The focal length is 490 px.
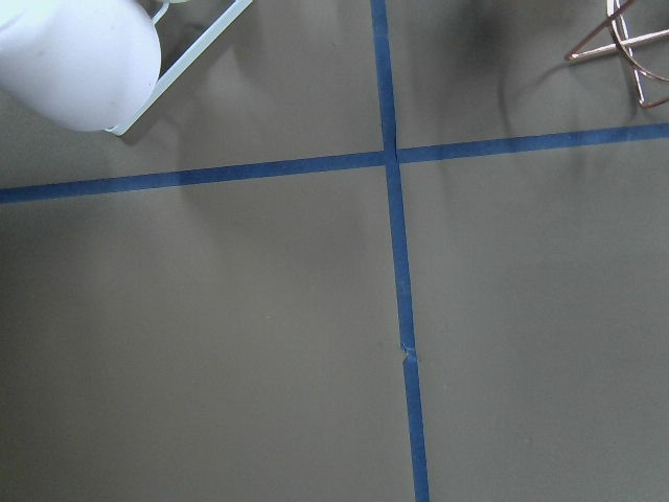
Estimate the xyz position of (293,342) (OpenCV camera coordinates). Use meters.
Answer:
(-0.029, 0.062, 0.338)

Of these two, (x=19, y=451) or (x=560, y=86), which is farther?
(x=19, y=451)

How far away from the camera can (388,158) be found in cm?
33.0

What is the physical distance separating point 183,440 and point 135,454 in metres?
0.036

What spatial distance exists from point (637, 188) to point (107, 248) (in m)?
0.364

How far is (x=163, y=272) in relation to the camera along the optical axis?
1.106ft

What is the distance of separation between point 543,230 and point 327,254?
147mm

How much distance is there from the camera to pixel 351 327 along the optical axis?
1.103 ft

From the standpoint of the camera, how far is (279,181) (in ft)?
1.090

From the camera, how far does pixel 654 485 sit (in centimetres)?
33.7

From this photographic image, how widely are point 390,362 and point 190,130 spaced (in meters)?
0.210

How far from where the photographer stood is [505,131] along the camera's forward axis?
327mm

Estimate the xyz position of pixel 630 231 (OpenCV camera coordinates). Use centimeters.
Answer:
(20.0, -1.5, 32.8)

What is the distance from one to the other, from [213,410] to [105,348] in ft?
0.288

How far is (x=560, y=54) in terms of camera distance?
324 millimetres

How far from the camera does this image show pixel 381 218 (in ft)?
1.088

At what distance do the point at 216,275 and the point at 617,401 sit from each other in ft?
0.950

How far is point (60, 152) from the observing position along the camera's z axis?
33.4 centimetres

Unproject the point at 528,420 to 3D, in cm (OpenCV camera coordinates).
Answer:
(13.4, 11.6, 33.7)
